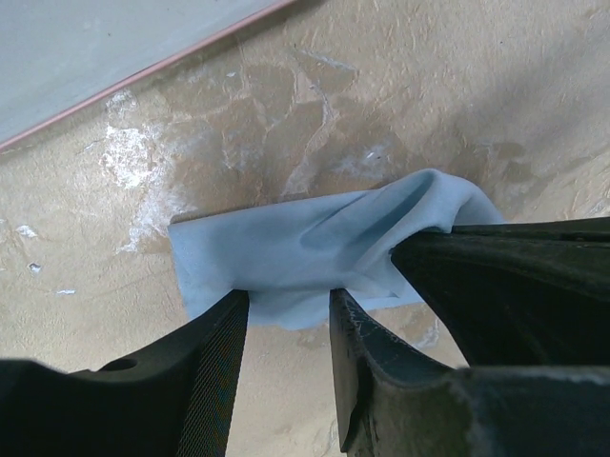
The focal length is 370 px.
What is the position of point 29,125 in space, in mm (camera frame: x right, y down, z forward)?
(-76, -29, 99)

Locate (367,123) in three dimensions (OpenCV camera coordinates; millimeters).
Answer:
(21, -39, 133)

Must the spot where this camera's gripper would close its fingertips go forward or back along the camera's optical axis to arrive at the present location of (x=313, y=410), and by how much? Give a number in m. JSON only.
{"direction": "forward", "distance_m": 0.044}

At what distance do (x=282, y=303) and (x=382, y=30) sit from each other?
0.350ft

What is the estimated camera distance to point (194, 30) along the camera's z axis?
4.11 inches

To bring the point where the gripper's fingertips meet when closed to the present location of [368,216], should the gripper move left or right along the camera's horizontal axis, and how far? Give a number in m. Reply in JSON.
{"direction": "right", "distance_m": 0.029}

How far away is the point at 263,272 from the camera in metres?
0.14

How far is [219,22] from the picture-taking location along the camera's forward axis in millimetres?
105

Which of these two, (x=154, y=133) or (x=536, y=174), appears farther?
(x=536, y=174)

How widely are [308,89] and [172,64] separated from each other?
4.3 centimetres

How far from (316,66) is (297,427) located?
17.5 cm

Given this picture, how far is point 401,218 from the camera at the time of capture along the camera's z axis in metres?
0.12

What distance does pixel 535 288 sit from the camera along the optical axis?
82 millimetres

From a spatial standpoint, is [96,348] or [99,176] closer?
[99,176]

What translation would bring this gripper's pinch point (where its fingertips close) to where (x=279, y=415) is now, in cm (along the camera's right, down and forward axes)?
(-0.7, 6.9, 4.0)

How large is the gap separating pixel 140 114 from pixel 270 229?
0.06 meters

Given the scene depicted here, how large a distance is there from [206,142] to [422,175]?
7.1 cm

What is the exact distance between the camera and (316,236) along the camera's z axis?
0.459 feet

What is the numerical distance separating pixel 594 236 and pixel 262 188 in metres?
0.10

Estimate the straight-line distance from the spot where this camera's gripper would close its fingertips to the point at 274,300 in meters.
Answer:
0.008

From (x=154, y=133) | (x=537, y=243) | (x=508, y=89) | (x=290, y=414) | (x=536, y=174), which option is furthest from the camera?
(x=290, y=414)

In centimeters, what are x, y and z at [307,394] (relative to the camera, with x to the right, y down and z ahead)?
(-0.1, 8.2, 18.6)

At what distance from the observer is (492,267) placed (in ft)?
0.29

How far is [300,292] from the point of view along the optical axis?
0.15 m

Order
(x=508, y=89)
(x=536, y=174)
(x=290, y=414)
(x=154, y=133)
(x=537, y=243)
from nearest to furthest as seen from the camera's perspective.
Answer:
1. (x=537, y=243)
2. (x=154, y=133)
3. (x=508, y=89)
4. (x=536, y=174)
5. (x=290, y=414)

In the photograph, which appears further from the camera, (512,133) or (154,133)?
(512,133)

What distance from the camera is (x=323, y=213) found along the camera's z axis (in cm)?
13.7
